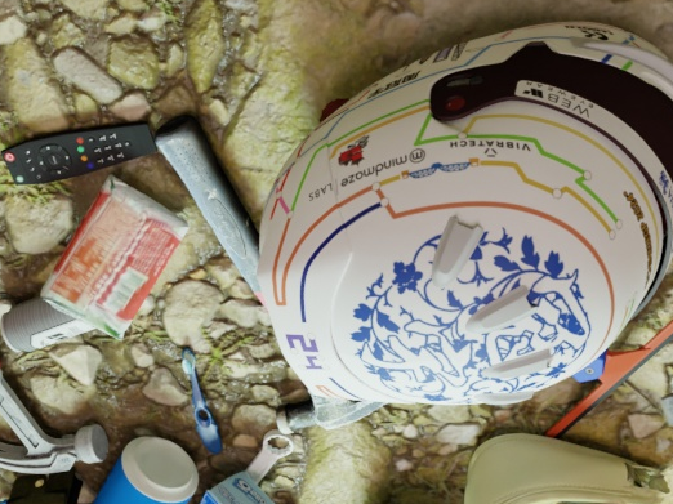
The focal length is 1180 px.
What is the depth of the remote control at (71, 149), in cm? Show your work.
Edges: (6, 168), (153, 136)
Physical span across the line of sight: about 11.9 cm
Span in pixels = sqrt((153 - 6)^2 + (168 - 136)^2) = 150 px
Distance = focal length * physical span / span in pixels = 1180 * 11.9 / 150 = 93.6 cm
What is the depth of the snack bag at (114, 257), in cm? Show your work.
Edges: (147, 195), (74, 318)
Physical span across the line of sight: about 11.6 cm
Span in pixels = sqrt((147 - 74)^2 + (318 - 195)^2) = 143 px
Distance = focal length * physical span / span in pixels = 1180 * 11.6 / 143 = 95.7 cm
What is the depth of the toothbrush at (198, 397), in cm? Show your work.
Edges: (182, 347), (216, 454)
Physical span across the line of sight: about 10.4 cm
Span in pixels = sqrt((216 - 182)^2 + (454 - 347)^2) = 112 px
Distance = focal length * physical span / span in pixels = 1180 * 10.4 / 112 = 109.6 cm
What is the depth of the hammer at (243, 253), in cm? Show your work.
Edges: (155, 133), (348, 424)
Physical span across the line of sight: about 29.1 cm
Span in pixels = sqrt((348 - 155)^2 + (424 - 133)^2) = 349 px
Distance = focal length * physical span / span in pixels = 1180 * 29.1 / 349 = 98.4 cm
